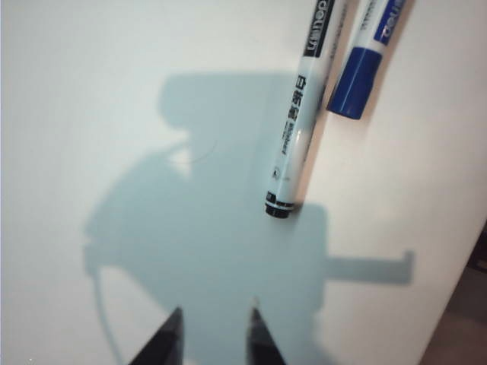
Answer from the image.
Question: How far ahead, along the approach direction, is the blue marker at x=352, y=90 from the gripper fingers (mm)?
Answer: 99 mm.

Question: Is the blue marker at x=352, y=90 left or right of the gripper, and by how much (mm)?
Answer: Right by 56 mm.

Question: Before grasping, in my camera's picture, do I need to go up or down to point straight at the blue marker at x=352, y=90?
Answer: Up.

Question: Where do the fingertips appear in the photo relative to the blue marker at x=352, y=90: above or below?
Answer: Below.

